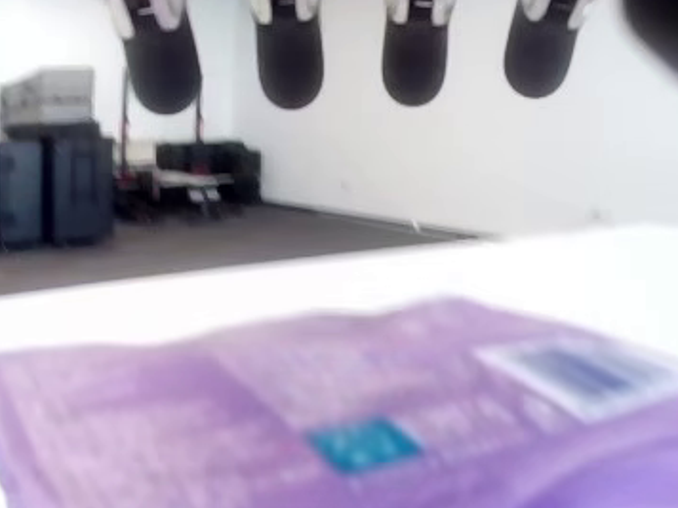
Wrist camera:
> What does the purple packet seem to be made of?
Thin, flexible plastic
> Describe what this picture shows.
A blurry purple packet with a barcode and a teal patch lies on a white surface, with dark gripper fingertips above it and dark cases and equipment on the floor of a white-walled room behind.
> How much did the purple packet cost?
Can't tell from the photo
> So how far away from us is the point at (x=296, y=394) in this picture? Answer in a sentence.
The camera's distance to the point at (x=296, y=394) comes out to 10.5 cm.
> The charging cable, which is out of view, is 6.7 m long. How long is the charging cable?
6.7 m
